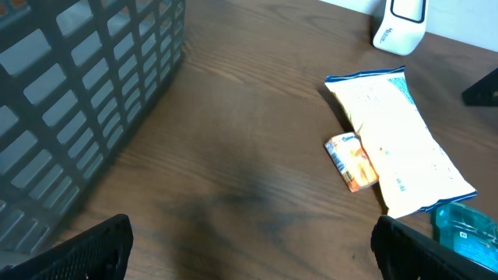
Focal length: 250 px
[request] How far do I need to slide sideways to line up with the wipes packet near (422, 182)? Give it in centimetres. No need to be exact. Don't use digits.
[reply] Right twenty-two centimetres
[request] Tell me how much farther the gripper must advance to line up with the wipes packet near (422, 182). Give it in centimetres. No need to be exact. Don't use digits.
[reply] Nineteen centimetres
